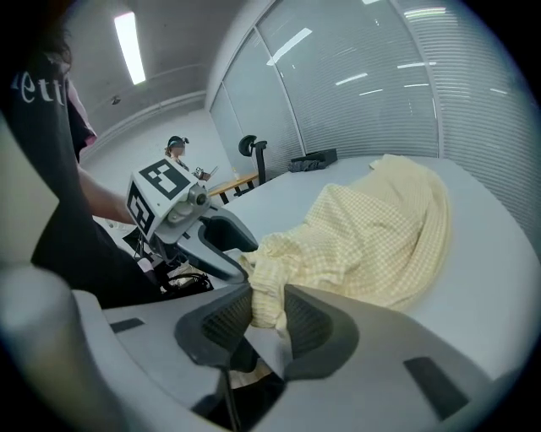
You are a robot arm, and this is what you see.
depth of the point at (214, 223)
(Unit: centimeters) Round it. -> It's roughly 19 cm from the lens.
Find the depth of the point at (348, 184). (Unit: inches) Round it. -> Approximately 14 in.
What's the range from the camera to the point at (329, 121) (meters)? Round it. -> Maybe 0.79 m.
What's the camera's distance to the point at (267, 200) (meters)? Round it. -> About 0.48 m from the camera.
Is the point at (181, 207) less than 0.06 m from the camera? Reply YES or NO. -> NO
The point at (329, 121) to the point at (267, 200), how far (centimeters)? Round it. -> My estimate is 89 cm.
